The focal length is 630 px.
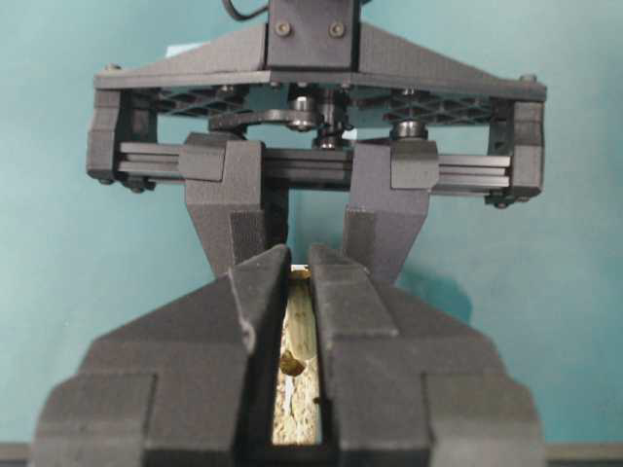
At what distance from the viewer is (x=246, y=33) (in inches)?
7.86

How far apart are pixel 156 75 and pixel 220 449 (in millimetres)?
155

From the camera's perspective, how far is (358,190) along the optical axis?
7.76 inches

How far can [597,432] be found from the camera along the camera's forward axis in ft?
0.72

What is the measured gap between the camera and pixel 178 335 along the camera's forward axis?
0.09 m

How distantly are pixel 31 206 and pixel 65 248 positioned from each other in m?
0.04

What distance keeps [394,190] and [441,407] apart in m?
0.12

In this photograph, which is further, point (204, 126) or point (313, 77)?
point (204, 126)

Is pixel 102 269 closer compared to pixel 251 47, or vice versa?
pixel 251 47

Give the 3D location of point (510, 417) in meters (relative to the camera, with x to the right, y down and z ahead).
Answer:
(0.025, 0.022, 0.078)

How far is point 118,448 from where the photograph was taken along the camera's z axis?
79mm

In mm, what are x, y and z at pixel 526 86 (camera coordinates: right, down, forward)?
(69, -49, 199)

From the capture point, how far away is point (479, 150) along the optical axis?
309 mm

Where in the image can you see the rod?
(303, 336)

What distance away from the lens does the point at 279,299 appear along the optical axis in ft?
0.43

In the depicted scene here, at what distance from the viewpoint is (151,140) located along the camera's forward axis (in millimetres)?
231

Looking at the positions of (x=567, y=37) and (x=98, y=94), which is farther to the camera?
(x=567, y=37)

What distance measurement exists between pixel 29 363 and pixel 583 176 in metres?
0.25
